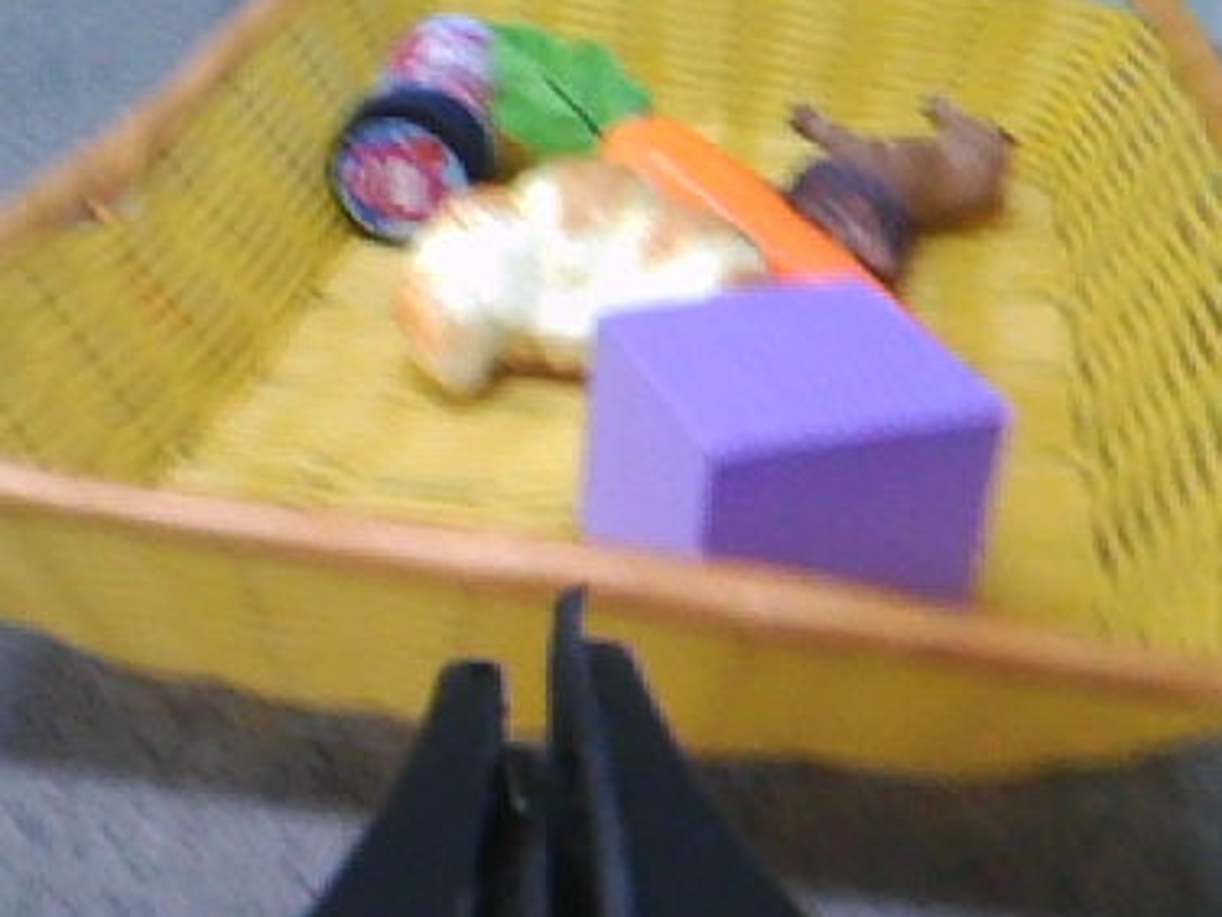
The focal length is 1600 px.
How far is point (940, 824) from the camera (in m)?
0.303
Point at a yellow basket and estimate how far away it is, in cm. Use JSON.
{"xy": [134, 411], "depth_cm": 37.6}
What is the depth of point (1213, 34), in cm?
71.7
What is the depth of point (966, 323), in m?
0.456
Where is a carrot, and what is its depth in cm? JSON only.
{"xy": [684, 164], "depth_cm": 46.0}
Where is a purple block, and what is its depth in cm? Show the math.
Position in the image: (775, 424)
Edge pixels: (591, 389), (995, 457)
Size in pixels = √((995 - 591)² + (457 - 389)²) = 410 px
Actual size ≈ 7.8 cm
Distance from the camera = focal length · actual size / size in pixels = 1600 · 7.8 / 410 = 30.4 cm
